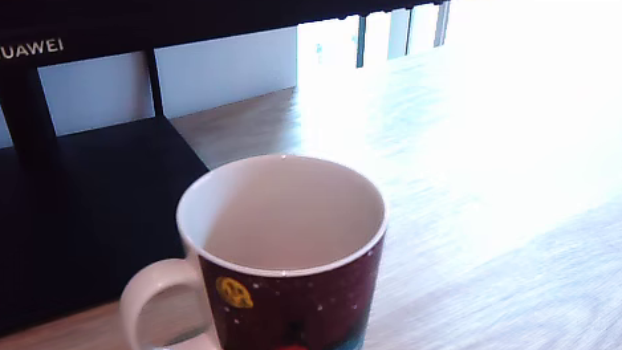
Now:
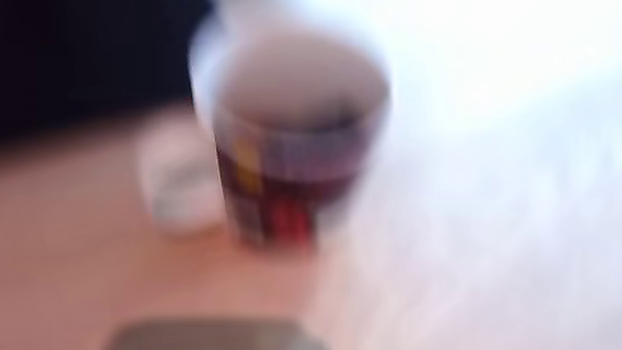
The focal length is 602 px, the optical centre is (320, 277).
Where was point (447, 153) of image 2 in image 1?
[464, 300]
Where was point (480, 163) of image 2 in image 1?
[502, 307]
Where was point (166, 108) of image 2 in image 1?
hidden
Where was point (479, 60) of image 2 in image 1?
[482, 218]
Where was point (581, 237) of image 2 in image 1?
out of view
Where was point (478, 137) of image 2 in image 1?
[494, 283]
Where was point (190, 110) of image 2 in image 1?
hidden
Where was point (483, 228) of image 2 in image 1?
out of view
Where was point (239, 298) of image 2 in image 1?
out of view
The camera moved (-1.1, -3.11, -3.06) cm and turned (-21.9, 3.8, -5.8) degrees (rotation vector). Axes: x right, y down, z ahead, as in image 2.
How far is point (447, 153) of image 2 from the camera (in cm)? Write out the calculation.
In image 1: (464, 300)
Lens distortion: small
With the camera's turn undone = (464, 300) rotated by (21.9, -3.8, 5.8) degrees = (438, 77)
Parallax in y = 77 - 153 = -76 px
Pixels from centre = 77 - 277 = -200 px
Depth = (focal length · move down - pixels from centre · move ahead) / parallax = (602 · (-3.11) - (-200) · (-3.06)) / (-76) = (-1872.22 - 612) / (-76) = -2484.22 / (-76) = 32.7 cm
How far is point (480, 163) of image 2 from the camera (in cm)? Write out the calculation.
In image 1: (502, 307)
Lens distortion: small
With the camera's turn undone = (502, 307) rotated by (21.9, -3.8, 5.8) degrees = (475, 89)
Parallax in y = 89 - 163 = -74 px
Pixels from centre = 89 - 277 = -188 px
Depth = (focal length · move down - pixels from centre · move ahead) / parallax = (602 · (-3.11) - (-188) · (-3.06)) / (-74) = (-1872.22 - 575.28) / (-74) = -2447.5 / (-74) = 33.1 cm
